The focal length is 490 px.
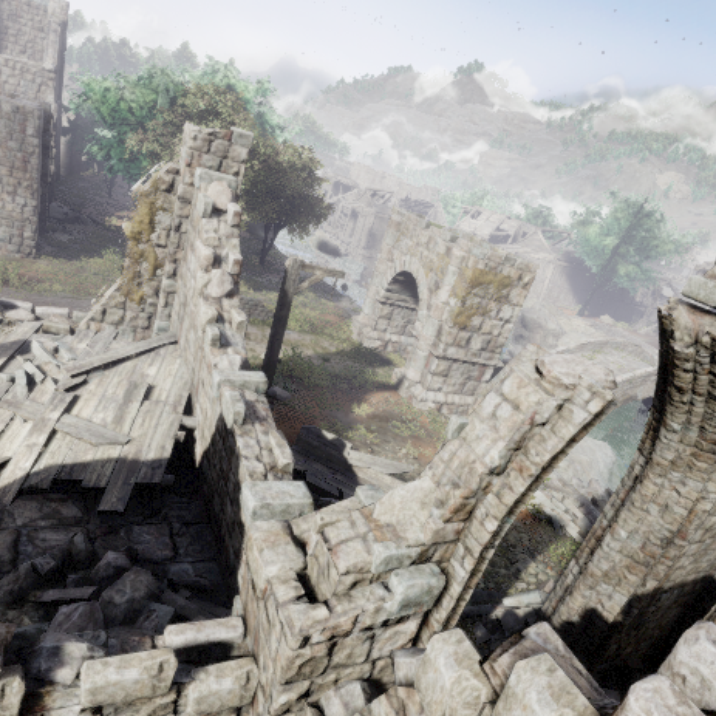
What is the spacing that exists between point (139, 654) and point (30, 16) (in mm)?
51902

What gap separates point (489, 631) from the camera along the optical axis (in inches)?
338

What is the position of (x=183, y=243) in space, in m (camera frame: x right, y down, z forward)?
(-4.02, -2.61, 11.54)

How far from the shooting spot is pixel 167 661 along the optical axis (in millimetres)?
3928

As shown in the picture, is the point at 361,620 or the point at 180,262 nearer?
the point at 361,620

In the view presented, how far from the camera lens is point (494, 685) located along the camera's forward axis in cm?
246

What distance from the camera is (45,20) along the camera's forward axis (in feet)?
132

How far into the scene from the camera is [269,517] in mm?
5975

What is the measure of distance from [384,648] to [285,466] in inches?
114

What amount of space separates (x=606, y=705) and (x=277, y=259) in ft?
132

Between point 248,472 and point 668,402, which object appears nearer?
point 668,402

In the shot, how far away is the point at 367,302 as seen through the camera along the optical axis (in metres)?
23.0

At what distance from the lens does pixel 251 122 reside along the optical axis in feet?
73.8

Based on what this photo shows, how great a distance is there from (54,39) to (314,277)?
125ft

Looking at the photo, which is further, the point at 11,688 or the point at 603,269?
the point at 603,269

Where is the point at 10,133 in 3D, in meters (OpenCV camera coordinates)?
(-13.07, -8.39, 19.07)

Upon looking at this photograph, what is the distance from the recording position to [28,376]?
9407 millimetres

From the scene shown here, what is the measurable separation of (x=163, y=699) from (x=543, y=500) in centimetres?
1220

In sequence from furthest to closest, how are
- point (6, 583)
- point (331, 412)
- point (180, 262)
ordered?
point (331, 412) > point (180, 262) > point (6, 583)

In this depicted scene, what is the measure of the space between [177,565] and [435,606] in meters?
4.14

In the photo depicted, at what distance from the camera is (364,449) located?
13.9m

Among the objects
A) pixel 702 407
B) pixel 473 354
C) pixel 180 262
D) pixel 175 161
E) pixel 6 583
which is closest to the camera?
pixel 702 407

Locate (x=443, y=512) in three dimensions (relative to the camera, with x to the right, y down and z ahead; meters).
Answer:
(0.76, 1.38, 4.32)
